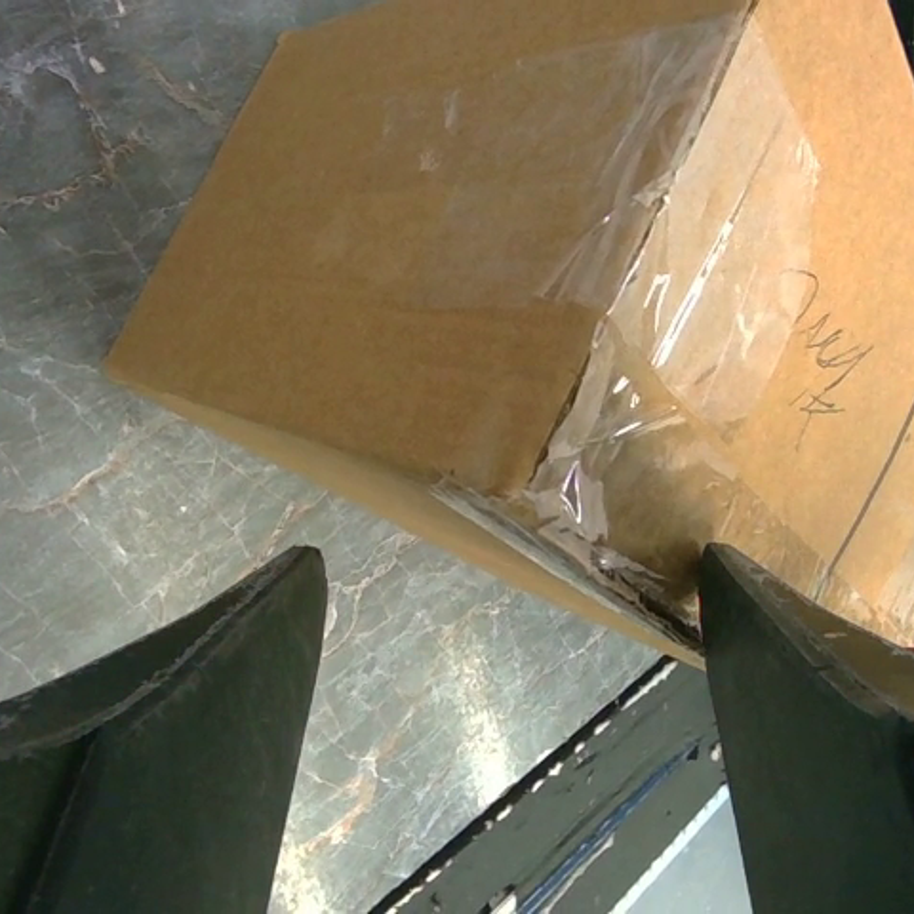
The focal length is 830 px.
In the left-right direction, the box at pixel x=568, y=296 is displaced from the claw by 0.3 inches right.
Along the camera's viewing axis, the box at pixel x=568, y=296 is 4.4 inches out.
